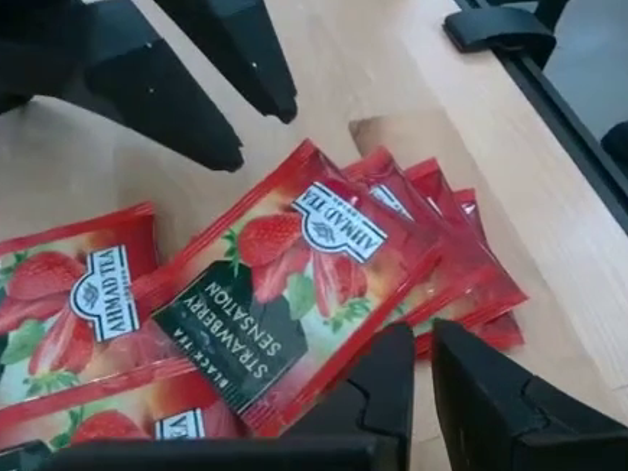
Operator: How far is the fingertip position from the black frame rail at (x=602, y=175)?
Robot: about 0.143 m
